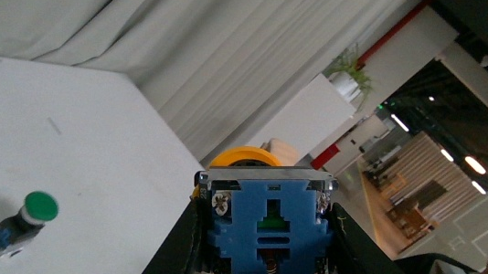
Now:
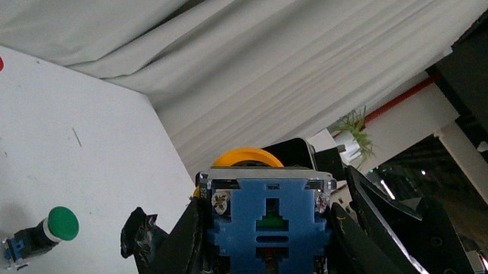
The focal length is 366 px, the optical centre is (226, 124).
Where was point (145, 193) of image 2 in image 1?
[136, 167]
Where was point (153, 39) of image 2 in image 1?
[111, 15]
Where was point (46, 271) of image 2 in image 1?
[40, 253]
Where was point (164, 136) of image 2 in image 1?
[150, 110]
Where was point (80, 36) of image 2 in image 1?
[34, 26]
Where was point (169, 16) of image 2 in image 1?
out of view
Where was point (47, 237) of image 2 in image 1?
[27, 222]
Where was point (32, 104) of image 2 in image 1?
[1, 102]
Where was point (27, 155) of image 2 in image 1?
[4, 151]
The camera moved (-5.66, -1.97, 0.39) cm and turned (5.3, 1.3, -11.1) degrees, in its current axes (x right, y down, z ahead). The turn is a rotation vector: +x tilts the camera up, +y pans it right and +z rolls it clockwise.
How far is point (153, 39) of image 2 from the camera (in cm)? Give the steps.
Same point in image 1: (111, 15)
Lens distortion: small
With the camera's turn undone = (111, 15) rotated by (-5.3, -1.3, 11.1) degrees = (124, 30)
Shift in x = 124 - 153 = -29 px
Pixels from centre = 124 - 226 = -102 px
Depth = (focal length * move right - pixels from centre * move ahead) / shift = (366 * (-5.66) - (-102) * 0.39) / (-29) = (-2071.56 - (-39.78)) / (-29) = -2031.78 / (-29) = 70.1 cm
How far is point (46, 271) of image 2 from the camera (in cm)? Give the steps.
Same point in image 1: (40, 253)
Lens distortion: small
With the camera's turn undone = (40, 253) rotated by (-5.3, -1.3, 11.1) degrees = (-3, 253)
Shift in x = -3 - 46 = -49 px
Pixels from centre = -3 - 226 = -229 px
Depth = (focal length * move right - pixels from centre * move ahead) / shift = (366 * (-5.66) - (-229) * 0.39) / (-49) = (-2071.56 - (-89.31)) / (-49) = -1982.25 / (-49) = 40.5 cm
